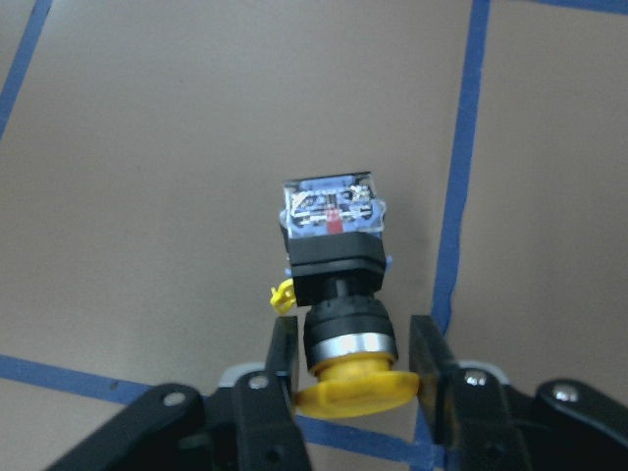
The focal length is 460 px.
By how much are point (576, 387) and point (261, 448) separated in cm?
7.4

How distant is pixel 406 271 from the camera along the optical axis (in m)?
0.21

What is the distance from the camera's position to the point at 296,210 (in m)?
0.17

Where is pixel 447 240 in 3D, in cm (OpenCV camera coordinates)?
(5.9, 0.3, 21.4)

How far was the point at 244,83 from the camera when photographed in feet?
0.78

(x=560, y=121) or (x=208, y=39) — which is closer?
(x=560, y=121)

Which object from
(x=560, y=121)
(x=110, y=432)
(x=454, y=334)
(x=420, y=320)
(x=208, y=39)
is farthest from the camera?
(x=208, y=39)

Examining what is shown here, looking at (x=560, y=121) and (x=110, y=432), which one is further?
(x=560, y=121)

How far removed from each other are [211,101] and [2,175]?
11.2 centimetres

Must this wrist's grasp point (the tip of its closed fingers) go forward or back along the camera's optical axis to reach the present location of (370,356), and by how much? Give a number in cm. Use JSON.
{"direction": "back", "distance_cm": 1.8}

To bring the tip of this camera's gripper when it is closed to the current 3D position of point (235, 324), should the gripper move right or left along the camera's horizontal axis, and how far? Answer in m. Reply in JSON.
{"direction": "left", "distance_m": 0.050}

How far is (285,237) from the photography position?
0.561ft

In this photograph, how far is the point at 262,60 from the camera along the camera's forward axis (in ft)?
0.79

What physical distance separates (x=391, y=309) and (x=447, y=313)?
2.5cm

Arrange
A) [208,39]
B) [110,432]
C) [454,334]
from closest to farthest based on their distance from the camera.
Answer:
[110,432], [454,334], [208,39]

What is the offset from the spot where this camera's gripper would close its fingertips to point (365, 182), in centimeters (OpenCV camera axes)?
(0.5, -5.8, 1.3)

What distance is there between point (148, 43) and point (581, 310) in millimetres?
253

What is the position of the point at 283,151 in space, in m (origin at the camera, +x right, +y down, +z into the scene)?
(-0.019, -0.041, 0.228)

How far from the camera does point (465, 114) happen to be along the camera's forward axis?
0.749 ft

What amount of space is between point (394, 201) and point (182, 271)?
10.6cm

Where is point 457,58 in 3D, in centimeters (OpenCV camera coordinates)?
(7.0, -9.0, 23.6)

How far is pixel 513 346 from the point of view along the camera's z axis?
202mm

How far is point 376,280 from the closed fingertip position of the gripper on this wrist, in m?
0.02

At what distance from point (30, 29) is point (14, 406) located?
0.20 meters

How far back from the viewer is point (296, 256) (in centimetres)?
15.8

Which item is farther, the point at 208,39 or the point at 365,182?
the point at 208,39

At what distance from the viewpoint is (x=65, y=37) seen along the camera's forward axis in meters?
0.25
